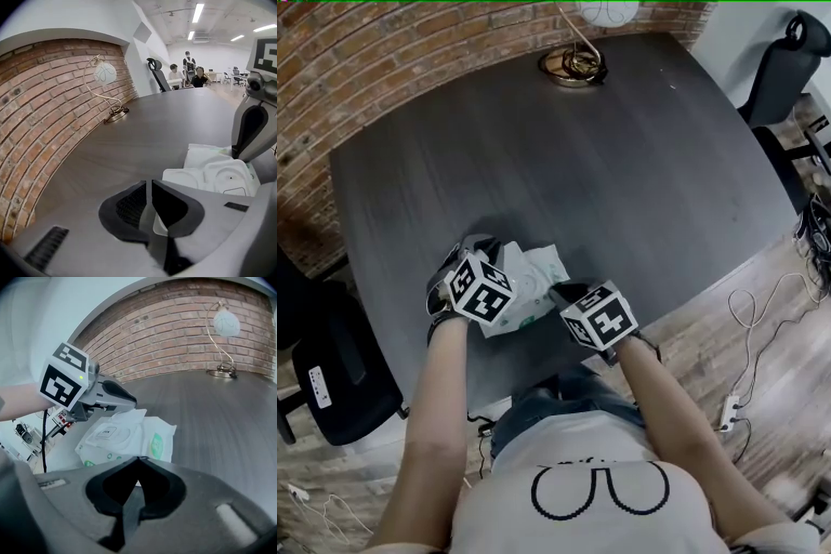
> Is point (79, 98) nearer the camera than point (175, 160) is? Reply YES or NO.
NO.
> Estimate the camera's range to point (176, 121). [centimeters] No need to be exact. Spell it out.
Twenty-seven centimetres.
> Point (162, 89) is how far from the camera? [centimeters] No need to be exact. Spell it out.
Eighty-six centimetres.
> Measure the straight-line distance from point (176, 121) to point (162, 89). [centimeters] No need to be exact. Spell it out.
Eighty centimetres.
> Depth reading at point (199, 111)? [centimeters] No need to be exact. Spell it out.
Twenty-seven centimetres.
> Checking: how far is point (154, 114) from my camera right now? [centimeters] No need to be exact. Spell it out.
Thirty-eight centimetres.
